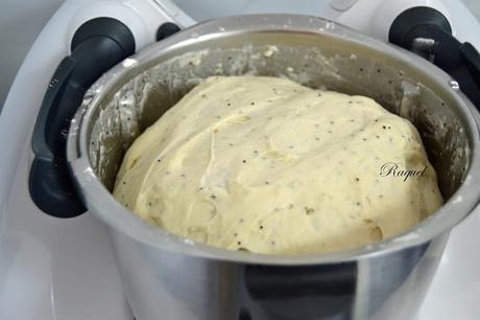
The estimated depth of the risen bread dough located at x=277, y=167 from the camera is 50.2cm.
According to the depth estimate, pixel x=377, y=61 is 55.3cm from the camera.
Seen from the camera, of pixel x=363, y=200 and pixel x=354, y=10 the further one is pixel x=354, y=10.
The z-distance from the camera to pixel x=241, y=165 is 50.2cm.
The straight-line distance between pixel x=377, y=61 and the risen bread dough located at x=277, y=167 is 9.4cm.
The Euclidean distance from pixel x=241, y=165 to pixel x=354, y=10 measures 14.2cm.
